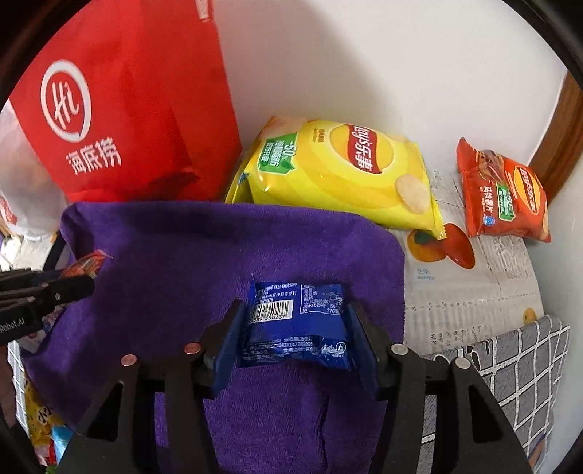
Taking depth into account, what's the distance between the yellow chips bag at (369,173) and the small blue packet at (292,319)? Tell me briefly.
=> Around 12.9 centimeters, point to point.
which one closer to camera, the yellow chips bag at (369,173) or the small blue packet at (292,319)? Tell me briefly.
=> the small blue packet
how wide the small blue packet at (292,319) is? Tell me briefly.
=> The small blue packet at (292,319): about 4.7 centimeters.
